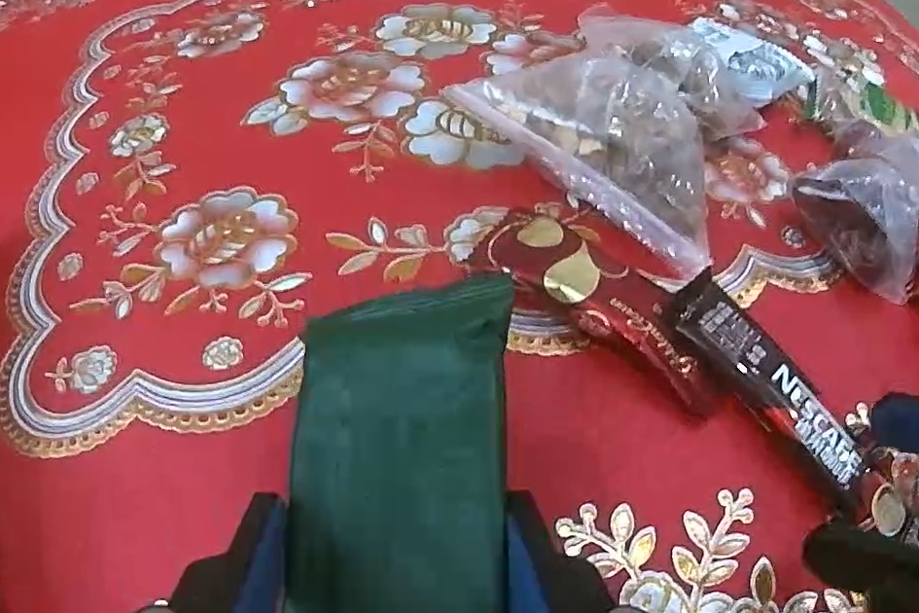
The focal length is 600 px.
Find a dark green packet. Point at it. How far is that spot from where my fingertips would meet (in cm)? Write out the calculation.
Where the fingertips would meet: pixel (386, 509), depth: about 13.1 cm
Dark green packet: pixel (394, 586), depth: about 10.9 cm
Ahead = object depth - fingertip depth = 10.9 - 13.1 = -2.2 cm
Right of the fingertips: about 0.2 cm
Down from the fingertips: about 1.0 cm
Distance = sqrt(ahead^2 + right^2 + down^2) = sqrt((-2.2)^2 + 0.2^2 + 1.0^2) = 2.4 cm
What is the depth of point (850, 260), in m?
0.16
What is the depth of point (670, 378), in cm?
15.0
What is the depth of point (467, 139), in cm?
21.0
